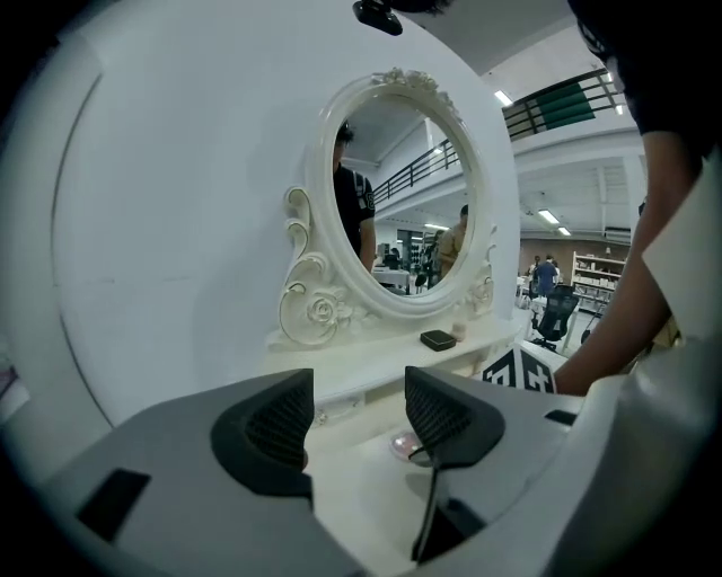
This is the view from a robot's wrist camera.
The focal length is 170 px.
quick q: the spot at (296,411) farther from cam than the spot at (396,343)?
No.
Checking: how far is the spot at (439,401) from my camera right now in cm? Round it. Spell it out.
Six centimetres.
The spot at (271,228) is it farther from camera than the heart case near (404,443)?
Yes.
depth from camera for the spot at (267,402)
(in cm) Round it. Spell it out.
Five centimetres.
how far apart the heart case near (404,443) and the spot at (296,411)
(in cm) Round it. Spell it out.
Twenty-seven centimetres.
If I'm looking through this camera, how far away is the spot at (423,384) in cm? Round it. Spell it out.
Seven centimetres.
What's the z-distance of the spot at (477,416) from the camera in cm? Round it. Spell it out.
Four centimetres.
